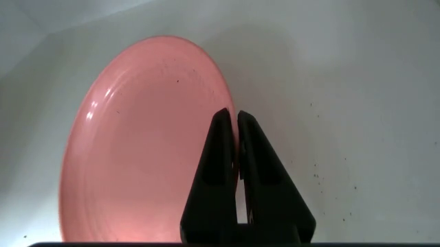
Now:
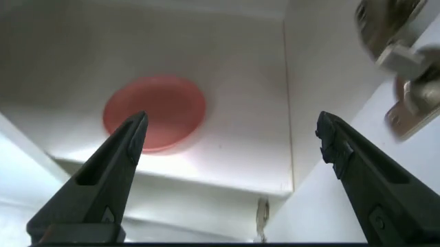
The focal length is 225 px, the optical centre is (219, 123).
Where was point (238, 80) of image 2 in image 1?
[305, 60]
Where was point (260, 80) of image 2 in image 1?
[363, 43]
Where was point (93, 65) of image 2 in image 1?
[60, 109]
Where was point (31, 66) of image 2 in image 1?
out of view
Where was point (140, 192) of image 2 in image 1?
out of view
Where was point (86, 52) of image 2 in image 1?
[57, 92]
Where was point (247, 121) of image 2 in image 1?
[369, 171]
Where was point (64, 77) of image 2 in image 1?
[23, 139]
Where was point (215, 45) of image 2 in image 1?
[241, 12]
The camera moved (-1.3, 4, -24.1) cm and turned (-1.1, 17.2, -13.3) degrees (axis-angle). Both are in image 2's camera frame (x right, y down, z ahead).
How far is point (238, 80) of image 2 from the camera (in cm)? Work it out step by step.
Same point in image 1: (305, 60)
Lens distortion: small
Corrected for the turn = (305, 60) rotated by (1.1, -17.2, 13.3) degrees = (246, 73)
Shift in x = 246 − 238 = 8 px, too small to triangulate
Depth ≈ 43.7 cm
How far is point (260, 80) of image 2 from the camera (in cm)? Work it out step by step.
Same point in image 1: (363, 43)
Lens distortion: small
Corrected for the turn = (363, 43) rotated by (1.1, -17.2, 13.3) degrees = (294, 73)
Shift in x = 294 − 260 = 34 px
Pixels from centre = 294 − 219 = 75 px
Depth = (focal length × move right − pixels from centre × move ahead) ÷ shift = (225 × (-1.3) − 75 × (-24.1)) ÷ 34 = (-292.5 − (-1807.5)) ÷ 34 = 1515 ÷ 34 = 44.6 cm
